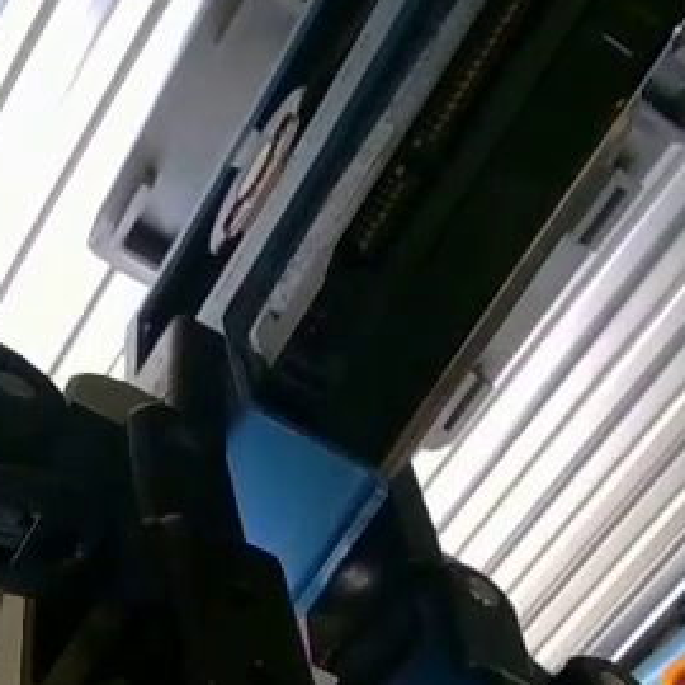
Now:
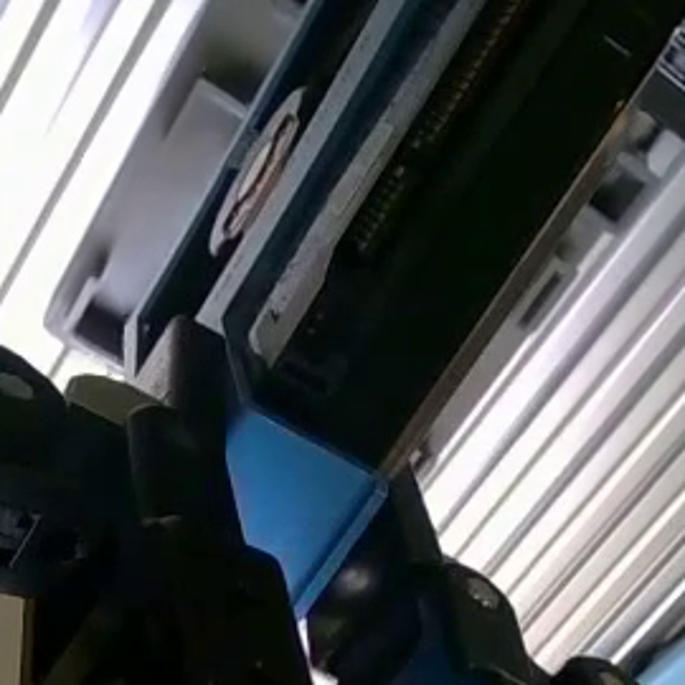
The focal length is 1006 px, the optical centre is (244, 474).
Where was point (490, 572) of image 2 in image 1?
[541, 508]
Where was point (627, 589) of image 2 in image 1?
[681, 528]
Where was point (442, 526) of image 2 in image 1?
[493, 460]
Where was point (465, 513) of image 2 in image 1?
[517, 446]
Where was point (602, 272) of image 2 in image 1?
[664, 191]
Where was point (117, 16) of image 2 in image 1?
out of view
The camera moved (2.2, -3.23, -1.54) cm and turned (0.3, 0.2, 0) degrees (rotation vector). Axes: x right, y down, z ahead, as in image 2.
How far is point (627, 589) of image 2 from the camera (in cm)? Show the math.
Match in image 1: (681, 528)
Lens distortion: small
With the camera's turn undone = (681, 528) rotated by (-0.3, -0.2, 0) degrees = (677, 533)
Parallax in y = 533 - 589 = -56 px
Pixels from centre = 533 - 474 = 59 px
Depth = (focal length · move down - pixels from centre · move ahead) / parallax = (1006 · (-3.23) - 59 · (-1.54)) / (-56) = (-3249.38 - (-90.86)) / (-56) = -3158.52 / (-56) = 56.4 cm
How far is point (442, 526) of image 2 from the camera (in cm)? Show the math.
Match in image 1: (493, 460)
Lens distortion: small
With the camera's turn undone = (493, 460) rotated by (-0.3, -0.2, 0) degrees = (489, 465)
Parallax in y = 465 - 526 = -61 px
Pixels from centre = 465 - 474 = -9 px
Depth = (focal length · move down - pixels from centre · move ahead) / parallax = (1006 · (-3.23) - (-9) · (-1.54)) / (-61) = (-3249.38 - 13.86) / (-61) = -3263.24 / (-61) = 53.5 cm
